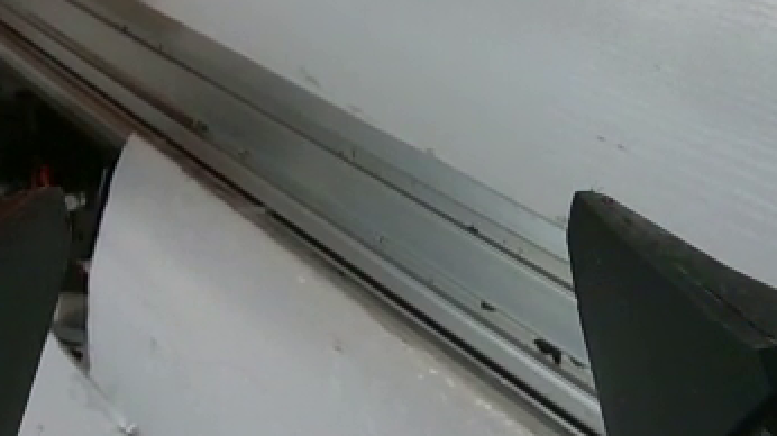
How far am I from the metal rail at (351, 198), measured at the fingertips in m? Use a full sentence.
The straight-line distance between the gripper tips and the metal rail at (351, 198) is 0.23 m.
